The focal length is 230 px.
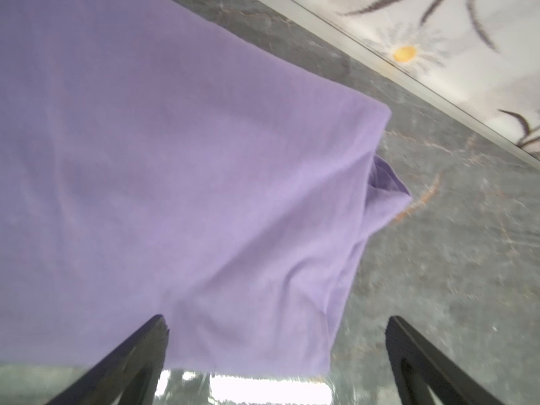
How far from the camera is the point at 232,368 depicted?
0.19m

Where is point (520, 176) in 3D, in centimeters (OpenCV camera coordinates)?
(32.4, -3.2, 28.7)

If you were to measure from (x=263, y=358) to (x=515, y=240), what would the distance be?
34.7cm

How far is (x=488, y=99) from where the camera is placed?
0.834 feet

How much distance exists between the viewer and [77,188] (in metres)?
0.14

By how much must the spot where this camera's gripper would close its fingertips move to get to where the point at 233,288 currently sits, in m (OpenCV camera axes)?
(-0.029, 0.011, 0.076)

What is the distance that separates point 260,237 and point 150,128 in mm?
103

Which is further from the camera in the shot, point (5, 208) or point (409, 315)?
point (409, 315)

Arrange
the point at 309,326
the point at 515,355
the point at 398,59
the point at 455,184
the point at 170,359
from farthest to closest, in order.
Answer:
the point at 515,355 > the point at 455,184 > the point at 398,59 > the point at 309,326 > the point at 170,359

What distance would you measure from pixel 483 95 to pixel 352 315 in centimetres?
27.2

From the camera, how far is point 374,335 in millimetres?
231

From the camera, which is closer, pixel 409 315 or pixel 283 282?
pixel 283 282

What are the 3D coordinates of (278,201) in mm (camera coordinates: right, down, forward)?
(6, -1, 161)

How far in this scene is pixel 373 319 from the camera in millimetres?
230

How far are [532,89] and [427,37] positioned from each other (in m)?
0.13

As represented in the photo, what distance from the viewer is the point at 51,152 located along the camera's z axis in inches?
5.58

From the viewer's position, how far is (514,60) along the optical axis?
0.20m

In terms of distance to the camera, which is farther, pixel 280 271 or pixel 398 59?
pixel 398 59

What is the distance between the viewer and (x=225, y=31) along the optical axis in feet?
0.56

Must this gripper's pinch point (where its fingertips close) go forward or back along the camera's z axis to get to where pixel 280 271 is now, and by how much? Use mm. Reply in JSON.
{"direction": "forward", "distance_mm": 81}

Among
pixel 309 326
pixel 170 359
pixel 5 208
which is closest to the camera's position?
pixel 5 208

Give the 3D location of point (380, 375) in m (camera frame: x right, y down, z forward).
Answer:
(0.116, 0.169, 0.236)

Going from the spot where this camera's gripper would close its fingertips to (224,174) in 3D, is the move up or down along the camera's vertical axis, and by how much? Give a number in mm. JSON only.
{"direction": "up", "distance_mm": 68}

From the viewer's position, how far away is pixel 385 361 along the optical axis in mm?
237

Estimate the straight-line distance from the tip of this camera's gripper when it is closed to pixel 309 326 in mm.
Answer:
127

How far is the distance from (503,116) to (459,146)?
0.266 feet

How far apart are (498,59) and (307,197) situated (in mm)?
228
